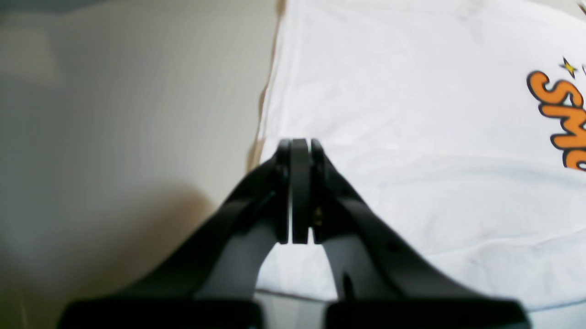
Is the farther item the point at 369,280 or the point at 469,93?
the point at 469,93

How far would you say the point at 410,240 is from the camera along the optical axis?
0.607 feet

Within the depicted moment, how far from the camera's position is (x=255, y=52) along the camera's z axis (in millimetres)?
264

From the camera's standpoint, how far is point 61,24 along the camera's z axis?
29.3 cm

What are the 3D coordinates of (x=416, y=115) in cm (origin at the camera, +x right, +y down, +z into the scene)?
(10.9, -4.7, 22.7)

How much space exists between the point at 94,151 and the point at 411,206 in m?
0.28

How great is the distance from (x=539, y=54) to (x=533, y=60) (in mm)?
12

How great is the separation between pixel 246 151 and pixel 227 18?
0.18m

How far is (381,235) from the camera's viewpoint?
0.07m

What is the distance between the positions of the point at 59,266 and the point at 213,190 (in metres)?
0.13

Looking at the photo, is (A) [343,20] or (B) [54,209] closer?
(B) [54,209]

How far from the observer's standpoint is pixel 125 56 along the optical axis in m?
0.27

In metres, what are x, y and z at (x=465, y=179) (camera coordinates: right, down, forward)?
(0.137, 0.010, 0.202)

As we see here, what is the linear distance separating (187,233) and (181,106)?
12.3cm

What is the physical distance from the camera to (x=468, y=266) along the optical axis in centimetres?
17.6

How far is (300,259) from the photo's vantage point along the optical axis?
184 mm

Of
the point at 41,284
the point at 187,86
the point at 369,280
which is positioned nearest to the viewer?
the point at 369,280

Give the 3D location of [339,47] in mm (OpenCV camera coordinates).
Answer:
(43, -127, 263)

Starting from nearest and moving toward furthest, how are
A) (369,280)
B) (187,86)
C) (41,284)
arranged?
1. (369,280)
2. (41,284)
3. (187,86)

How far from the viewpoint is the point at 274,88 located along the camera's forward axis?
0.801 ft

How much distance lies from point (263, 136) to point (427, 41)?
20.2 centimetres

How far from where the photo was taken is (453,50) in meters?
0.26
